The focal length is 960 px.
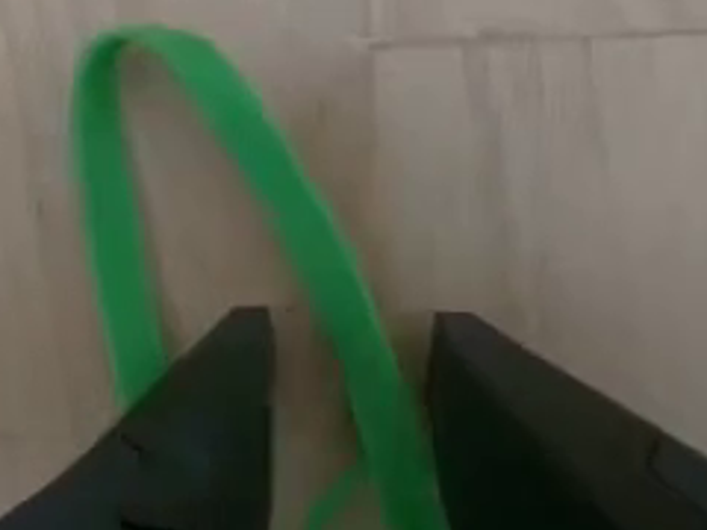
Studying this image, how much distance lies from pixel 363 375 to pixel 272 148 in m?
0.028

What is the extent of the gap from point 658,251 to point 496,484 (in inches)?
1.58

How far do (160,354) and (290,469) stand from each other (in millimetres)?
20

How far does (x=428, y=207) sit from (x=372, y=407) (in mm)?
24

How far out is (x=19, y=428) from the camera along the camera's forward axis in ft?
0.365

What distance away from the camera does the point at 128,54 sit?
10.8 cm

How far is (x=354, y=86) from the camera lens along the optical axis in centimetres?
11.0

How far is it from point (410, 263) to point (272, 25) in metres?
0.032

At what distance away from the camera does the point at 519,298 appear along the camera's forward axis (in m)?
0.113

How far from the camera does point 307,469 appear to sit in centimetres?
11.3

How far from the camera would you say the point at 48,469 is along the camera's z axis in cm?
11.2

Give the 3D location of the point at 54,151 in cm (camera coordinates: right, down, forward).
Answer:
(-3.5, -1.3, 10.9)

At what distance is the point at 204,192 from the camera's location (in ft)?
0.361

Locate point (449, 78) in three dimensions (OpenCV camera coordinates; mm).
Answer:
(11, -22, 110)

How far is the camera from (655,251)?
0.372 ft

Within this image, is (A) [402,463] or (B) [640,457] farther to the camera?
(A) [402,463]

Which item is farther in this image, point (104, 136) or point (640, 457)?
point (104, 136)

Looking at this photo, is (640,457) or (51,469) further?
(51,469)

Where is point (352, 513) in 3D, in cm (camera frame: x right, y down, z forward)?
(-0.1, 2.8, 11.3)

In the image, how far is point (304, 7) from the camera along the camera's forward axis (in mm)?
109
